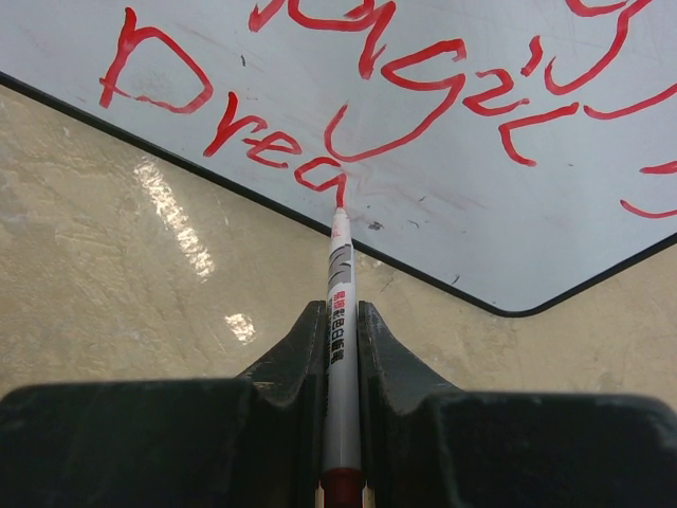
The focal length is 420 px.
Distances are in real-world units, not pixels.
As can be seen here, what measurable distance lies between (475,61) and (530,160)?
0.05 meters

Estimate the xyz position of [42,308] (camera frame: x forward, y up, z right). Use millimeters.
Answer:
(211, -25, -156)

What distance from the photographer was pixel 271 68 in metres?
0.14

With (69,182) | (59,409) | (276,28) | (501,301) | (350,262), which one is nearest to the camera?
(59,409)

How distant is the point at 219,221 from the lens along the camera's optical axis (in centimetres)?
21.6

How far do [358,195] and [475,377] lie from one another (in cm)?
14.5

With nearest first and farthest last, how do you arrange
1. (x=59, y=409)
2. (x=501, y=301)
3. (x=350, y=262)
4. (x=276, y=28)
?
1. (x=59, y=409)
2. (x=276, y=28)
3. (x=350, y=262)
4. (x=501, y=301)

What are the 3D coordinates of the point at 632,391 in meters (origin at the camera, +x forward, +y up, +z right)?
(0.279, -0.089, 0.194)

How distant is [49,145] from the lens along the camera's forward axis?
0.20 m

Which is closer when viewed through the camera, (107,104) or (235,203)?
(107,104)

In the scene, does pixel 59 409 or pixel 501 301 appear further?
pixel 501 301

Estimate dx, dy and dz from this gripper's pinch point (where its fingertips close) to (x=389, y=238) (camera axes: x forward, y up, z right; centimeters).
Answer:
(5.9, 2.9, 2.3)

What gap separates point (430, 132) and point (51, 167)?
179mm

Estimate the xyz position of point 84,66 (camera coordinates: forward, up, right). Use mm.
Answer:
(149, 70, -95)

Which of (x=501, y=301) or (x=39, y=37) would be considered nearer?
(x=39, y=37)

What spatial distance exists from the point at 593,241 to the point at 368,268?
0.11m

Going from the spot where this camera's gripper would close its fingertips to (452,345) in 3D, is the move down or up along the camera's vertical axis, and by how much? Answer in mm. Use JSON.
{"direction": "down", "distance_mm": 33}

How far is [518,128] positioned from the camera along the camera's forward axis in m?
0.15

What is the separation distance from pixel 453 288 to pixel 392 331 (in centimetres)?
4.3

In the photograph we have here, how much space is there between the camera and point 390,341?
0.10 m

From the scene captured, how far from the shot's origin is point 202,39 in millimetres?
138

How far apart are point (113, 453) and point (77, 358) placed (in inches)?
9.02

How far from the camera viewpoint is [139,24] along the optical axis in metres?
0.14

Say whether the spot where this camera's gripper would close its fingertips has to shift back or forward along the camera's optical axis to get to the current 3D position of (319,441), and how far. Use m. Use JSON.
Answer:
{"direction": "back", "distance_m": 0.056}

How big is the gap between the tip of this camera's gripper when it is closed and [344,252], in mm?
24

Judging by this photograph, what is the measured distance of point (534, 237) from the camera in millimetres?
197

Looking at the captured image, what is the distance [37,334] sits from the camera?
0.699 feet
